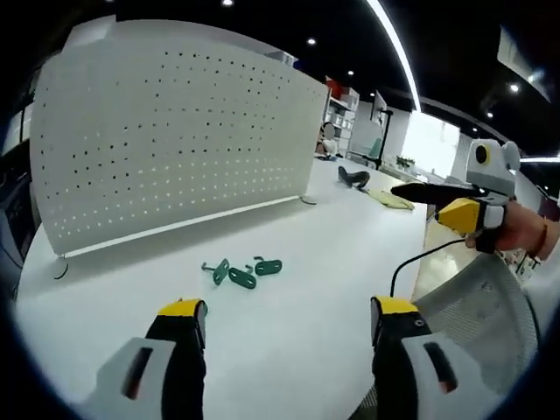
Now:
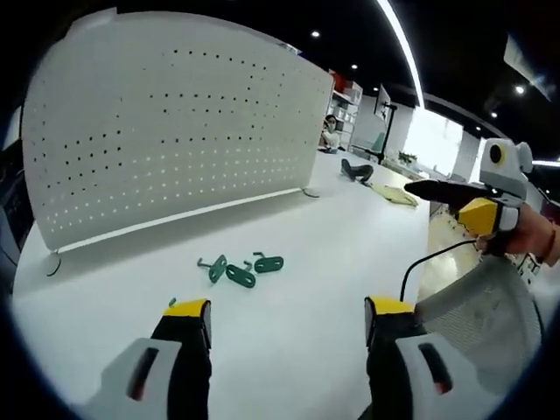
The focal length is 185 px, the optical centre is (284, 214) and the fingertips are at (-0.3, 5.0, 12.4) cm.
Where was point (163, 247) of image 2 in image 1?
[168, 252]
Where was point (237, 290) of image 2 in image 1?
[239, 291]
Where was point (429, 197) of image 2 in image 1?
[417, 199]
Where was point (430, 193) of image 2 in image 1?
[418, 196]
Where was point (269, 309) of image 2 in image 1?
[269, 311]
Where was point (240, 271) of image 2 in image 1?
[242, 274]
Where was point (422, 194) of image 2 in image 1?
[411, 197]
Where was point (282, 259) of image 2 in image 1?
[280, 262]
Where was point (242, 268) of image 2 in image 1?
[244, 271]
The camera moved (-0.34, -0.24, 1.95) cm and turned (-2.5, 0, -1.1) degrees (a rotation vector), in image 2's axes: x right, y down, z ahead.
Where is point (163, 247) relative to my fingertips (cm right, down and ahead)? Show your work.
Same point in image 1: (168, 252)
Lens distortion: too large to triangulate
Depth ≈ 24.9 cm
Right of the camera ≈ -19.6 cm
Down from the camera ≈ 5.3 cm
From the fingertips = (right, down, depth) - fingertips = (-19.6, 5.3, 24.9) - (-0.3, 5.0, 12.4) = (-19.3, 0.3, 12.5) cm
Between the fingers? no
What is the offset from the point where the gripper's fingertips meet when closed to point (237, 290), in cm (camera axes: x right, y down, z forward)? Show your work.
Same point in image 1: (239, 291)
Lens distortion: small
Without the rotation = (239, 291) rotated by (2.5, 0, 1.1) degrees = (238, 281)
Disparity in y = 281 - 290 = -9 px, too small to triangulate
Depth ≈ 22.2 cm
Right of the camera ≈ -6.1 cm
Down from the camera ≈ 9.9 cm
From the fingertips = (right, down, depth) - fingertips = (-6.1, 9.9, 22.2) - (-0.3, 5.0, 12.4) = (-5.8, 4.9, 9.8) cm
Between the fingers? no
